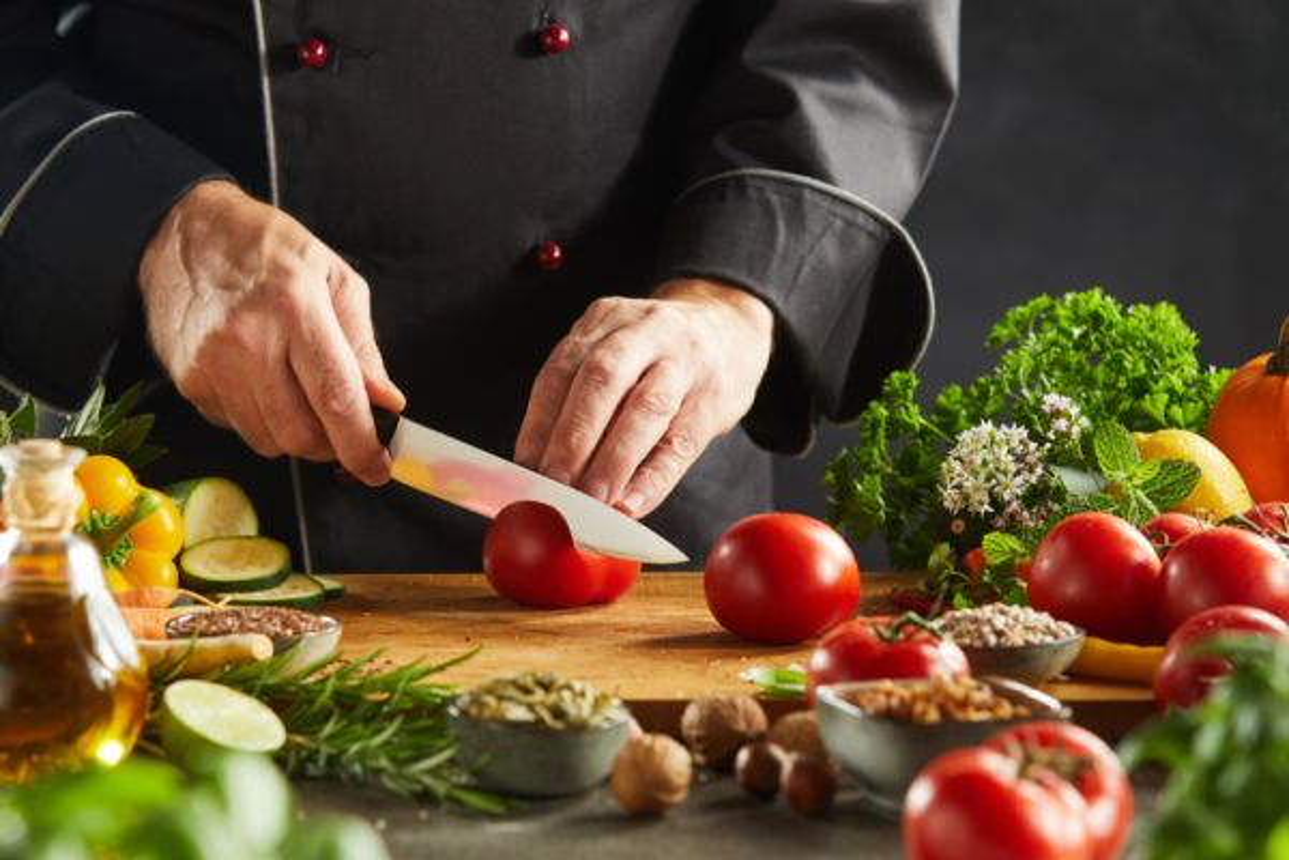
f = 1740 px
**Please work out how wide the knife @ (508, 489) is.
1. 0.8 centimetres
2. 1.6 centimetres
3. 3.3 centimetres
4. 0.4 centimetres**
3

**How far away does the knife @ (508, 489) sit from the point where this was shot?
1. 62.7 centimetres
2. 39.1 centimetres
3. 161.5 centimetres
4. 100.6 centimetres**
4

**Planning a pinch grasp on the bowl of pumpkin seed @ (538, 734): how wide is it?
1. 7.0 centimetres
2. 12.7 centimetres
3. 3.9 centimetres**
1

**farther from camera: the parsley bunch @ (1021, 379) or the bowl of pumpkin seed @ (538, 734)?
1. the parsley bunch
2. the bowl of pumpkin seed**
1

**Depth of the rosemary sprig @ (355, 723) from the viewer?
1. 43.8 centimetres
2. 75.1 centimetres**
2

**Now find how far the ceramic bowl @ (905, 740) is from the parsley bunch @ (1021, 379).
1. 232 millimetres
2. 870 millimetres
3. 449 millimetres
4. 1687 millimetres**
3

